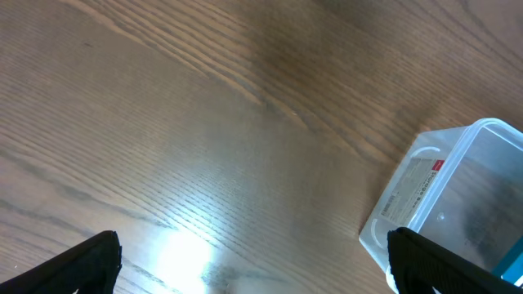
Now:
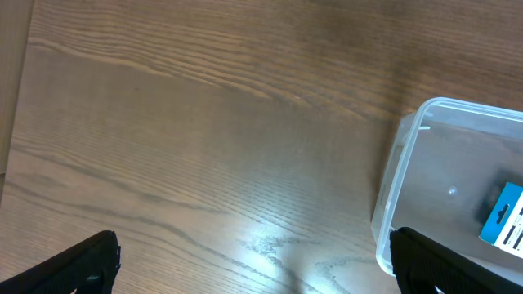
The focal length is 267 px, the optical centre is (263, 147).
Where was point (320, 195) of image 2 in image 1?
[294, 228]
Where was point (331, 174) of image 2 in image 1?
[310, 206]
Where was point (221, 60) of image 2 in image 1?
[214, 43]
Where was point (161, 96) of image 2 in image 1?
[121, 65]
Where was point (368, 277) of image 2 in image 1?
out of view
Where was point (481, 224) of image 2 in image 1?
hidden
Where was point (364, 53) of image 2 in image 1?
[373, 86]
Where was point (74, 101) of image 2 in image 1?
out of view
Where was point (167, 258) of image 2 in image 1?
hidden
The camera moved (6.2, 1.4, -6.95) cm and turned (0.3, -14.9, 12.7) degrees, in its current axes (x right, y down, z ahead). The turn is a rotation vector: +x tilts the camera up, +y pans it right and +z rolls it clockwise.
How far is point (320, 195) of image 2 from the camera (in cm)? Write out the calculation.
Match in image 1: (294, 228)
Lens distortion: small
With the camera's turn undone = (294, 228) rotated by (-0.3, 14.9, -12.7) degrees = (387, 218)
Shift in x = 387 - 320 = 67 px
Pixels from centre = 387 - 263 = 124 px
Depth = (focal length * move right - pixels from centre * move ahead) / shift = (267 * 6.2 - 124 * (-6.95)) / 67 = (1655.4 - (-861.8)) / 67 = 2517.2 / 67 = 37.6 cm
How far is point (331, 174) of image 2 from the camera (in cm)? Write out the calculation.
Match in image 1: (310, 206)
Lens distortion: small
With the camera's turn undone = (310, 206) rotated by (-0.3, 14.9, -12.7) degrees = (400, 192)
Shift in x = 400 - 331 = 69 px
Pixels from centre = 400 - 263 = 137 px
Depth = (focal length * move right - pixels from centre * move ahead) / shift = (267 * 6.2 - 137 * (-6.95)) / 69 = (1655.4 - (-952.15)) / 69 = 2607.55 / 69 = 37.8 cm
